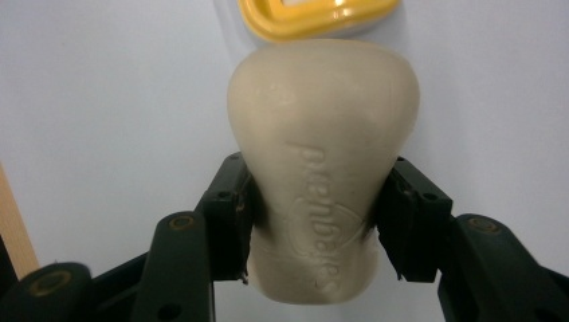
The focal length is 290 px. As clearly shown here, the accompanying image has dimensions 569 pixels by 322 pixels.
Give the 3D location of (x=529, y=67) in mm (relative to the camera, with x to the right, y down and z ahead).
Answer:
(174, -66, 204)

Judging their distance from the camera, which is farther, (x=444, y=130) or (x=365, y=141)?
(x=444, y=130)

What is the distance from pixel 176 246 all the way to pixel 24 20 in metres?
0.207

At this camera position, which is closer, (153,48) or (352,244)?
(352,244)

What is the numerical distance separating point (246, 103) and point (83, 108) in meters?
0.166

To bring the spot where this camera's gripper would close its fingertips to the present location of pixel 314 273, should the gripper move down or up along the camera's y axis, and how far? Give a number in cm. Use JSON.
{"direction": "down", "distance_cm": 2.2}

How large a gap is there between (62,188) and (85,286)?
17.7 centimetres

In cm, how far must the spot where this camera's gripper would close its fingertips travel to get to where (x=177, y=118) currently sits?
11.3

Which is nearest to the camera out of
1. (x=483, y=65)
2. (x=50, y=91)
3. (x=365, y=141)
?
(x=365, y=141)

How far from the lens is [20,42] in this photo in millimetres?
175

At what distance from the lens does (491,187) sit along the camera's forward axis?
209 millimetres

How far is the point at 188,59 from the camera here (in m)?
0.184

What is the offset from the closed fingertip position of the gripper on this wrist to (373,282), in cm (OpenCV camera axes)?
(5.6, 7.8, 9.6)

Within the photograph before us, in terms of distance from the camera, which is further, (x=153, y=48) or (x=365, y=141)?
(x=153, y=48)

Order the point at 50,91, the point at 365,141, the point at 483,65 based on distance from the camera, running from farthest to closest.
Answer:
the point at 483,65, the point at 50,91, the point at 365,141

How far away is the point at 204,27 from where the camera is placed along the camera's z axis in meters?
0.183

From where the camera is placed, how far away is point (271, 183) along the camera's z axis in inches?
2.74

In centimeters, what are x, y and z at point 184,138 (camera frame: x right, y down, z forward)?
(-6.4, -1.5, 18.8)

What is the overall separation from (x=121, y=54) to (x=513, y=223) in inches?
11.62

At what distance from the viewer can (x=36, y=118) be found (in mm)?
179

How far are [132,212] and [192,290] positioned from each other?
0.556ft

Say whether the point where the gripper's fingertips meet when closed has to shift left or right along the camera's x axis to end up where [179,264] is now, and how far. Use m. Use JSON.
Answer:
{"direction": "left", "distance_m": 0.026}

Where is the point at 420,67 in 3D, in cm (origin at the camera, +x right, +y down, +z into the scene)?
(9.4, -6.4, 19.7)

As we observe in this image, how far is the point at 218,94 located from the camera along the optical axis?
18.8 cm

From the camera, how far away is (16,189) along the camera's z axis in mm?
182

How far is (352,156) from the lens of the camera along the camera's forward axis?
0.066 m
